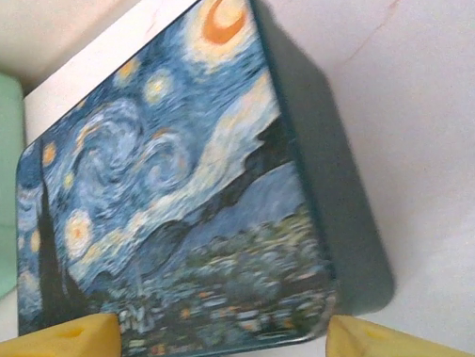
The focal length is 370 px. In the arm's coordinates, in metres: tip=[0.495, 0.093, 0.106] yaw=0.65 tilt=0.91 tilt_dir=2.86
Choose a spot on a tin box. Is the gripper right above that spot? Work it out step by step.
Tin box: pixel (173, 191)
Where the gripper would land: (257, 327)
Gap right in the image ≈ -0.035 m
Gap up in the image ≈ 0.045 m
Image right, in the arm's axes = (cos(yaw), sin(yaw)) = (cos(0.65), sin(0.65)) = (0.796, 0.605)
Image up, in the arm's axes = (-sin(yaw), cos(yaw)) = (-0.605, 0.796)
Move = gap right · image right + gap up · image up = -0.035 · (0.796, 0.605) + 0.045 · (-0.605, 0.796) = (-0.055, 0.015) m
Goal = tip + move = (0.495, 0.093) + (-0.055, 0.015) = (0.440, 0.108) m
Length of the move = √((-0.055)² + 0.015²) = 0.057 m
Lined up (within 0.02 m)? 0.057 ≥ 0.02, so no
